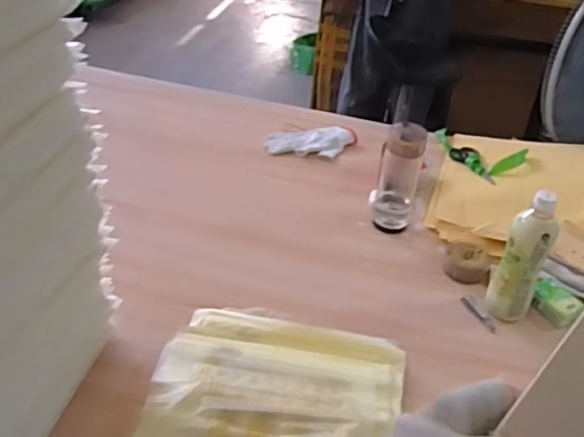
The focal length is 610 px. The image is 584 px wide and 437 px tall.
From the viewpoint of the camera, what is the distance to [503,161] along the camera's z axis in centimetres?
124.4

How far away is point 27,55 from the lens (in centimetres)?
51.3

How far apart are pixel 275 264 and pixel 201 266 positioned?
0.437 feet

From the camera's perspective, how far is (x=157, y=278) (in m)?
1.015

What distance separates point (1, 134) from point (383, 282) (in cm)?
69.8

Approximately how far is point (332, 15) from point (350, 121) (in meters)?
1.393

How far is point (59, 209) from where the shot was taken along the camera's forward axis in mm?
617

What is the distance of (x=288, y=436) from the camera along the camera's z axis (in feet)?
2.289

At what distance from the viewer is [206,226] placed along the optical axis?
1149 millimetres

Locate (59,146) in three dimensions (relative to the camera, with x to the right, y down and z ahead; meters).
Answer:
(-0.221, -0.069, 0.578)

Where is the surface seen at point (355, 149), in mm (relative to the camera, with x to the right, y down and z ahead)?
(134, -147, 1285)

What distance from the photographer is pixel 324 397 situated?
75.0 centimetres

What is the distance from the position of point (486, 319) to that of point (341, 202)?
0.373 m

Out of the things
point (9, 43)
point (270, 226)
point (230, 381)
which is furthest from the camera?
point (270, 226)

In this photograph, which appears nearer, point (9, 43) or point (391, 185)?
point (9, 43)

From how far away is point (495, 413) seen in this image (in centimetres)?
39.7

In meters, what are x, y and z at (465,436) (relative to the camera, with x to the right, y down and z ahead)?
(0.108, 0.136, 0.379)

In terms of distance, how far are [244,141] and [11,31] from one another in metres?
0.820

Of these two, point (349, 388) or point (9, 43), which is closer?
point (9, 43)

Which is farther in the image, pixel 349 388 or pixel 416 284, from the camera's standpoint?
pixel 416 284

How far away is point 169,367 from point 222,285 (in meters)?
0.282

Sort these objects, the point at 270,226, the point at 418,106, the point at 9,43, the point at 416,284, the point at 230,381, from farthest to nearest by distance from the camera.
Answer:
the point at 418,106
the point at 270,226
the point at 416,284
the point at 230,381
the point at 9,43

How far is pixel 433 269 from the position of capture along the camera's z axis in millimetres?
1021
